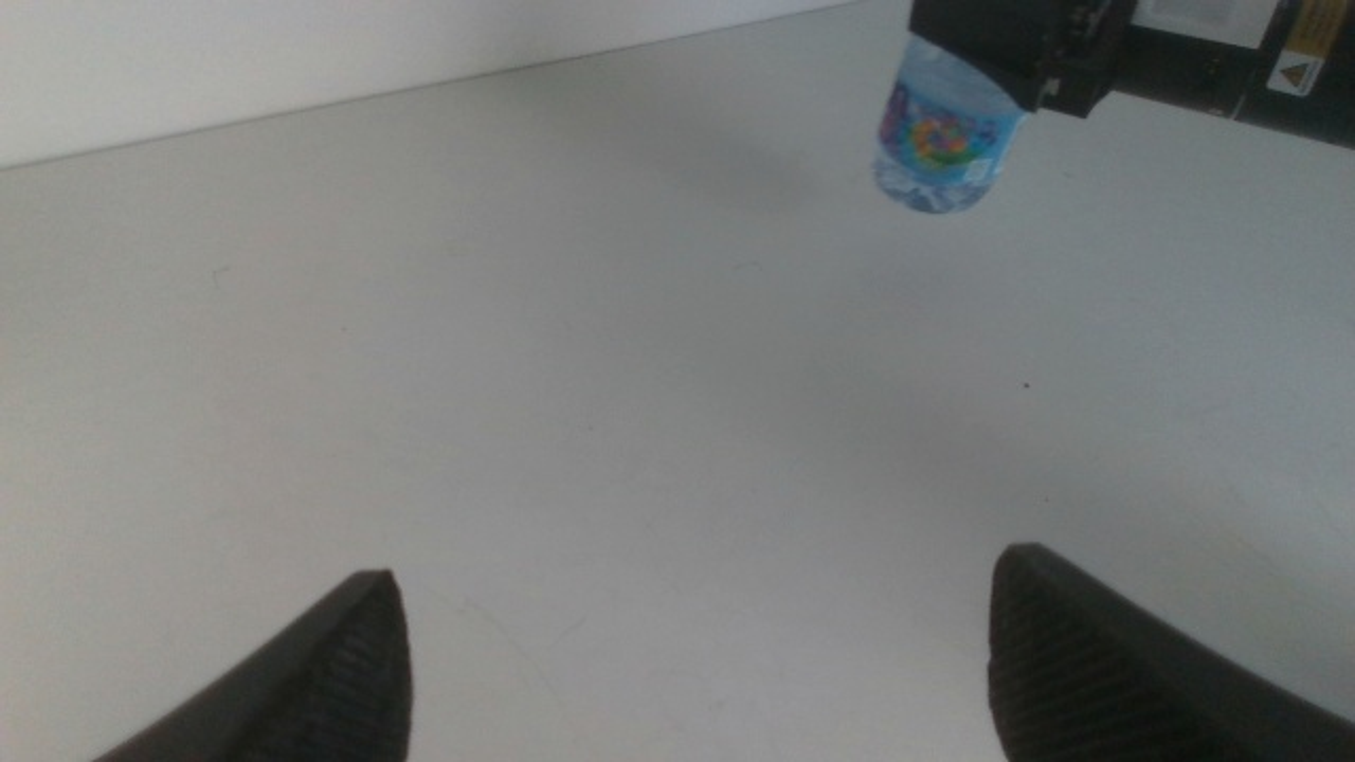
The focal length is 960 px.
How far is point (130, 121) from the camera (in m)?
0.54
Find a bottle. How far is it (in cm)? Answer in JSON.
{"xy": [953, 115], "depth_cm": 42.2}
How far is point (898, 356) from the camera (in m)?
0.49
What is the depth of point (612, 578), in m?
0.40
